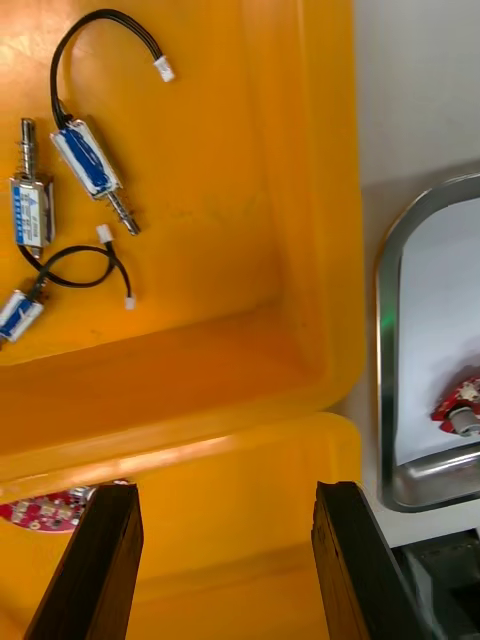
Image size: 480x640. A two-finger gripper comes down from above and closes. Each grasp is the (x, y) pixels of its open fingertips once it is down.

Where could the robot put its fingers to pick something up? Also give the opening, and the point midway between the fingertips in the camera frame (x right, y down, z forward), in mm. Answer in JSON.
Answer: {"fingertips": [[44, 151], [127, 137]], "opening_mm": 36, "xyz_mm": [-62, -71, 166]}

